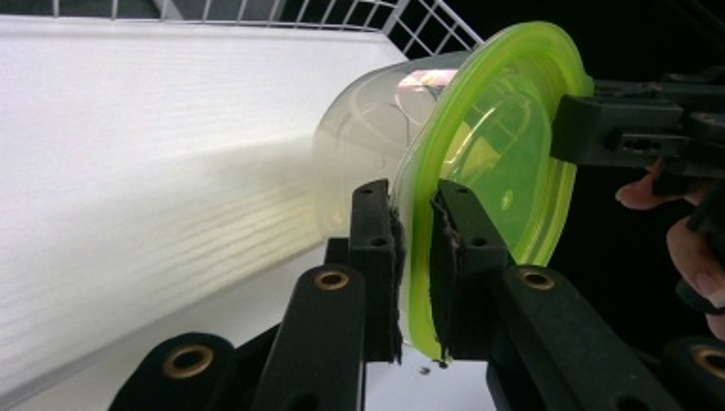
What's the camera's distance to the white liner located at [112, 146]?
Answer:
167 mm
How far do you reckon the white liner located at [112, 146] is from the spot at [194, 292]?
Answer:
71 mm
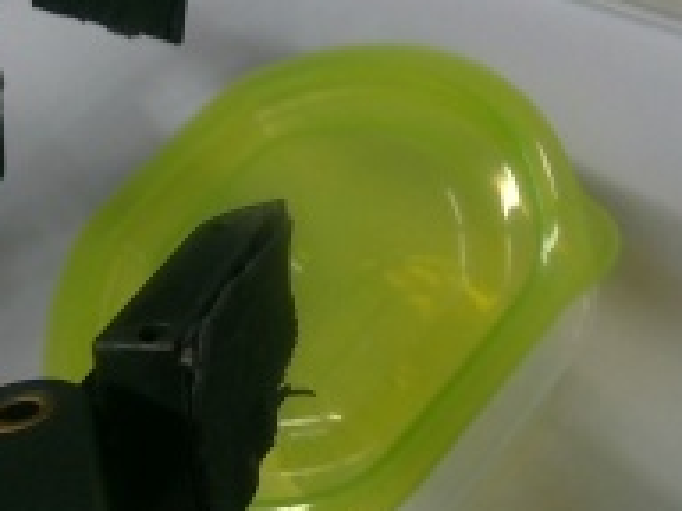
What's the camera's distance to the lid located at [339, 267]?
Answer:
152 mm
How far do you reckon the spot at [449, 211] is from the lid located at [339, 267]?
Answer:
25 mm
